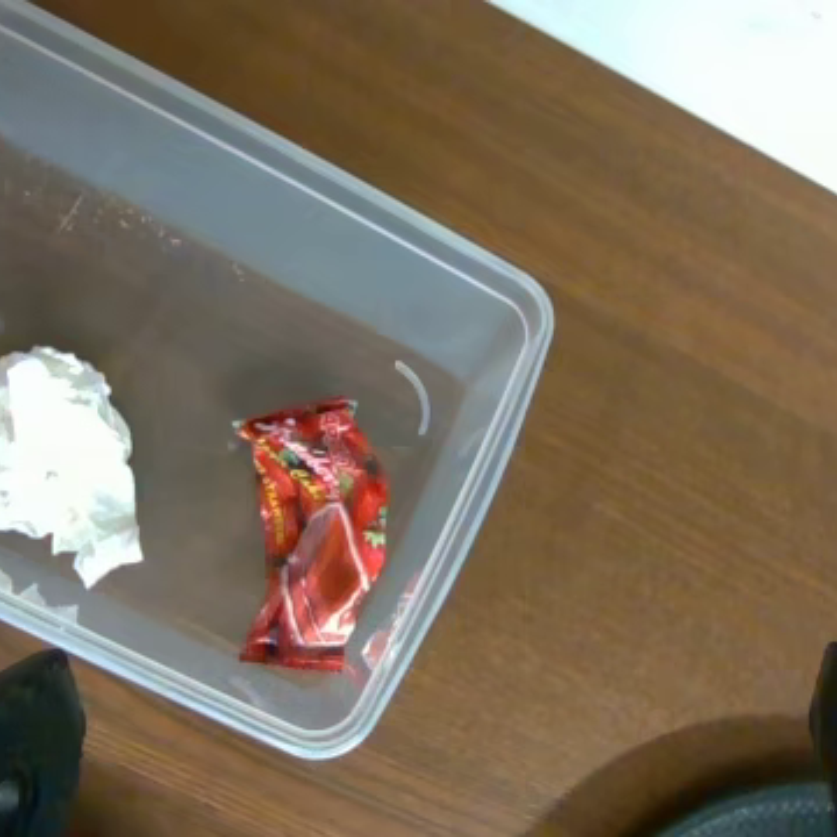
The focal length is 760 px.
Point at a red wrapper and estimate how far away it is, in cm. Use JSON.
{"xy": [324, 484], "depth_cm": 32.1}
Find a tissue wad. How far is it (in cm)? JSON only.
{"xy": [29, 431], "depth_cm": 28.3}
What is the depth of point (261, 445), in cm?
32.3
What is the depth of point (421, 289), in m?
0.317
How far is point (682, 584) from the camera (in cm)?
37.7
